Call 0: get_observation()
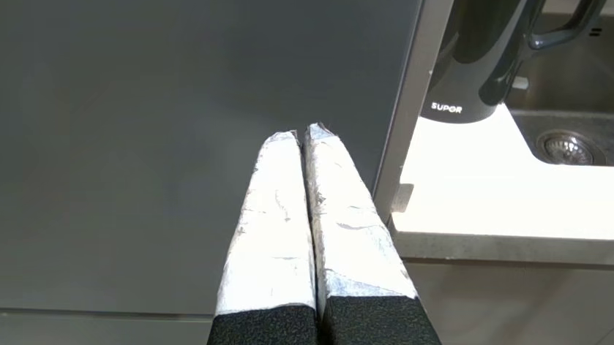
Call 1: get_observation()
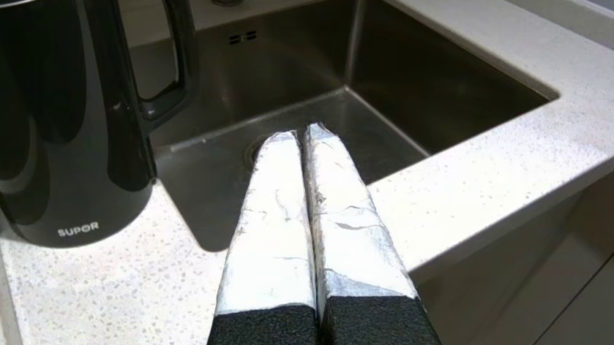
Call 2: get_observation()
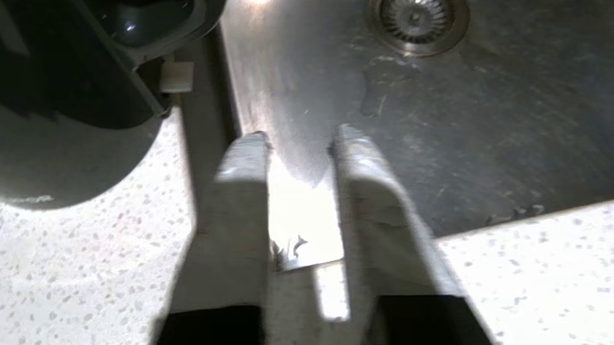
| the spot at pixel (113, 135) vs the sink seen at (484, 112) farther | The sink seen at (484, 112) |
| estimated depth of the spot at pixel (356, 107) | 544 millimeters |
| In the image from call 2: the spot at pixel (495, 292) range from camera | 271 millimeters |
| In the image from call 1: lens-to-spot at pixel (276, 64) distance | 806 millimeters |
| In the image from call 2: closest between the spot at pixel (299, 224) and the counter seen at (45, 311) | The counter seen at (45, 311) |
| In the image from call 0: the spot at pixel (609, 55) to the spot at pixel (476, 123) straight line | 478 millimeters |
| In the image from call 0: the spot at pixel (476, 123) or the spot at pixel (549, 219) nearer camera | The spot at pixel (549, 219) |
